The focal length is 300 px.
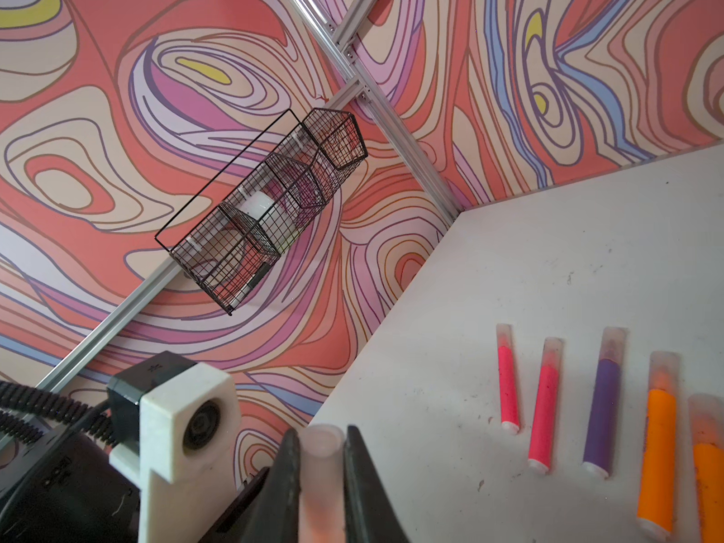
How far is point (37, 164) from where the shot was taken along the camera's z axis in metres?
0.421

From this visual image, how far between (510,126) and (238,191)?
1.693ft

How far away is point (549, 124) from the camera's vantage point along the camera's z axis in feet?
1.863

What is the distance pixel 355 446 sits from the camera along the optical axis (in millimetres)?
77

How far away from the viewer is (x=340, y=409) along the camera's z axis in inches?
20.95

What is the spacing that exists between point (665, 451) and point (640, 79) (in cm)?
44.3

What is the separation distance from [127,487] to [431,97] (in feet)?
2.390

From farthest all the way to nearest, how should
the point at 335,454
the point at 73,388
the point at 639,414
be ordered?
the point at 73,388
the point at 639,414
the point at 335,454

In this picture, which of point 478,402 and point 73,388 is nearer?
point 478,402

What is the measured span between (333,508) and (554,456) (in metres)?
0.305

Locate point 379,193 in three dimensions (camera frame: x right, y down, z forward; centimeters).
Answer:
(3.5, -17.3, 73.6)

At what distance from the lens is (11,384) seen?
120 millimetres

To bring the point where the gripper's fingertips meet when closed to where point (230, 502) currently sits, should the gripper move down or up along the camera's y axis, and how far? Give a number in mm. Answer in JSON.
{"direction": "down", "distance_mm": 63}

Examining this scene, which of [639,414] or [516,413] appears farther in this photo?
[516,413]

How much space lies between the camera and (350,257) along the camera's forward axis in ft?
2.278

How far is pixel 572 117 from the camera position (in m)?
0.540

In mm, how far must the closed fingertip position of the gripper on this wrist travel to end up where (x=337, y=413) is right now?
475

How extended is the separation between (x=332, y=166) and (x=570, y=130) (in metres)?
0.408

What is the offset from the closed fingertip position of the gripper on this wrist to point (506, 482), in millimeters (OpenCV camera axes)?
(145, 132, 210)

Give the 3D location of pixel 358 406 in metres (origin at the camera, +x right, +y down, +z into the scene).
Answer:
(-0.010, 0.210, 0.509)

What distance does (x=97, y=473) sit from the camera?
0.487 feet

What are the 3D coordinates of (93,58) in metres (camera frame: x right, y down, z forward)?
(-0.467, -0.348, 0.463)

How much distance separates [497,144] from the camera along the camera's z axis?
25.42 inches

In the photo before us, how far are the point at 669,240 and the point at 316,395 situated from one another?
1.881 feet

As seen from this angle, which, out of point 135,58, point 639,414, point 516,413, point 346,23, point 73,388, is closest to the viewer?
point 639,414

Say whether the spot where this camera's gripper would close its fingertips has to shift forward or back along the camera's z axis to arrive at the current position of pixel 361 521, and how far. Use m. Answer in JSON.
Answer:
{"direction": "back", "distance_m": 0.037}

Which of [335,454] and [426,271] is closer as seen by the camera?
[335,454]
